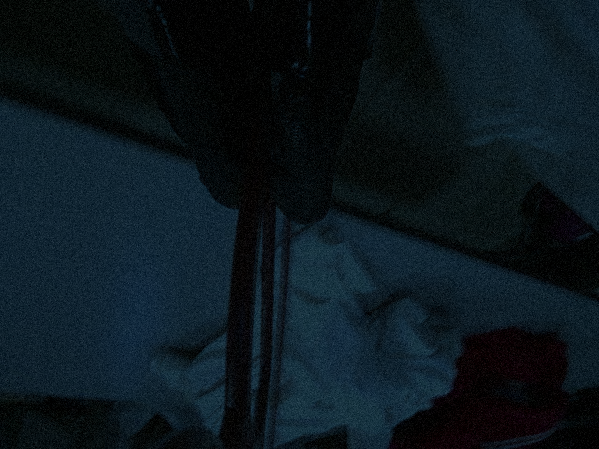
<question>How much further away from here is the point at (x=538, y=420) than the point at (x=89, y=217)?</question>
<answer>Something like 20.6 centimeters.</answer>
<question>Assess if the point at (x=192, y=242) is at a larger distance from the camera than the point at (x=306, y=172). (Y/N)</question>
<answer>Y.</answer>
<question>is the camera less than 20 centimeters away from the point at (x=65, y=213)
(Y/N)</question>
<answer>N.</answer>
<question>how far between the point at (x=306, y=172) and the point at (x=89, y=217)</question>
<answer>It comes to 24.6 centimeters.</answer>
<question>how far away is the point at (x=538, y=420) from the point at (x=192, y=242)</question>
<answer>Looks like 47.7 centimeters.</answer>
